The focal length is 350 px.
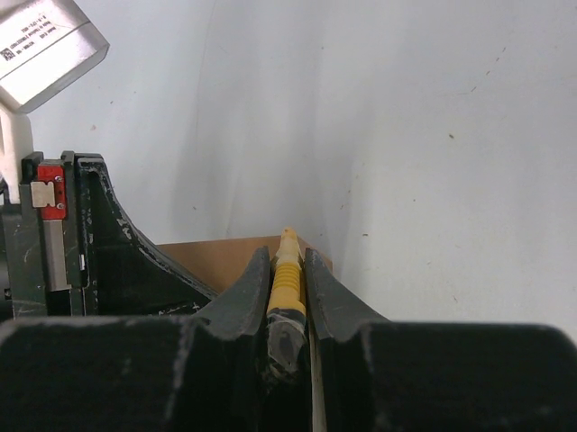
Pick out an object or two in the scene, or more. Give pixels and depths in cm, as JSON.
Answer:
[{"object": "utility knife", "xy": [288, 274], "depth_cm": 11.3}, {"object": "box", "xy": [212, 256], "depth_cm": 23.5}]

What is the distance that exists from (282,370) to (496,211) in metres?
0.261

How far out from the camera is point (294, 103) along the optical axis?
373mm

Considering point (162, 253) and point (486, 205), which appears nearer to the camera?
point (162, 253)

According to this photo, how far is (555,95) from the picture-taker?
0.936ft

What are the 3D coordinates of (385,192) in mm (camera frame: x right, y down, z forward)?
(82, -23, 312)

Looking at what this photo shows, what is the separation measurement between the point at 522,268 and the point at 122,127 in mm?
466

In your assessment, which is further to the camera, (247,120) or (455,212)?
(247,120)

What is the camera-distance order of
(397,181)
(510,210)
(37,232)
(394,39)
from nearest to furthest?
1. (37,232)
2. (510,210)
3. (397,181)
4. (394,39)

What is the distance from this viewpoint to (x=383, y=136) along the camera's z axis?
327mm

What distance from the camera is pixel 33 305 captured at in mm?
132

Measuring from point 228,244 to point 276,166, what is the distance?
14.5 centimetres

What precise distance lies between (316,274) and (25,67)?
12.4 cm

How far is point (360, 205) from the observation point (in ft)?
1.037

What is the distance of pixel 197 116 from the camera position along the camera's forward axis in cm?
41.5

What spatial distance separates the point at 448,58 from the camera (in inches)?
12.87

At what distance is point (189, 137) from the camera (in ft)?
1.345

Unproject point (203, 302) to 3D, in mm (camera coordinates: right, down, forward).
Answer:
(-49, 46, 193)
